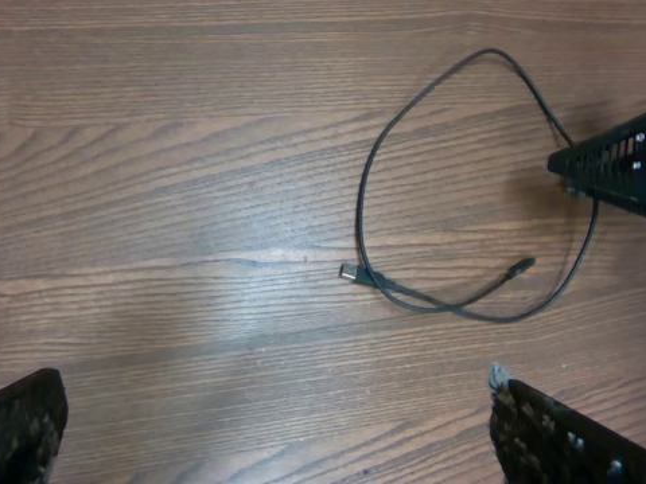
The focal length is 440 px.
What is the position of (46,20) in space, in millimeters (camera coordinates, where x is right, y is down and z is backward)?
(-239, -192, -357)

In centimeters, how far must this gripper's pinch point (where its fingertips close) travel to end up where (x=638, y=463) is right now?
6.1

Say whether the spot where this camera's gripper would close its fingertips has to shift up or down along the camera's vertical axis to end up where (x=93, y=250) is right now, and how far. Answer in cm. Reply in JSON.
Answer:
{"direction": "up", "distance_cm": 2.7}

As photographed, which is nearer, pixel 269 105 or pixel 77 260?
pixel 77 260

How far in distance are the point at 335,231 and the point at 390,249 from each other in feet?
0.176

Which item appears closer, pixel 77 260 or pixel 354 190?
pixel 77 260

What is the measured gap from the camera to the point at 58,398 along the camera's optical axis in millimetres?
88

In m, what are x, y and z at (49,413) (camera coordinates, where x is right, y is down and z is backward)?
(-0.056, 0.035, -0.084)

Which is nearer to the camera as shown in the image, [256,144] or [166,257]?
[166,257]

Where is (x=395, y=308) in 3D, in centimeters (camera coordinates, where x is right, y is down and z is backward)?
(6.3, 6.0, -39.9)

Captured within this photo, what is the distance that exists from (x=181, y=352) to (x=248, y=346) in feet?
0.180

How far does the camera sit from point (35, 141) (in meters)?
0.341

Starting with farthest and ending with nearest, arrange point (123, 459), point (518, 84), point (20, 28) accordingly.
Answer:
point (518, 84) > point (20, 28) > point (123, 459)

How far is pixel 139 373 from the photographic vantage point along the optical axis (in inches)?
13.27

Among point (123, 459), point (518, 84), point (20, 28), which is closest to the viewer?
point (123, 459)

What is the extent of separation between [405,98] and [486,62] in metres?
0.102

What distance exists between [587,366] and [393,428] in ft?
0.671

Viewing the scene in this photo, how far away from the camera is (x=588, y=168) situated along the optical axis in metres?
0.379

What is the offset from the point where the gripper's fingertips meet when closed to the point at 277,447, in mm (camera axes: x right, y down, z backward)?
(-28, 135, -262)

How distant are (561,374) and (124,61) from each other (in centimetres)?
49.4

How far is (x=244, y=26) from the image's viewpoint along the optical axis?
1.318 ft

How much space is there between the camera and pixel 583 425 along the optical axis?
0.244 ft

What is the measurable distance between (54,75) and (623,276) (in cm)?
57.0

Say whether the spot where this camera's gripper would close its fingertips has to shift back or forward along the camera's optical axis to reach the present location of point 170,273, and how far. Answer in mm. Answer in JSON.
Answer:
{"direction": "forward", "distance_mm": 259}

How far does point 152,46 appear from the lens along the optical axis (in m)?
0.377

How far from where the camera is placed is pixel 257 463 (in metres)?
0.351

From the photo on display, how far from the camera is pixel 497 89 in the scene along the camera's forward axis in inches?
18.12
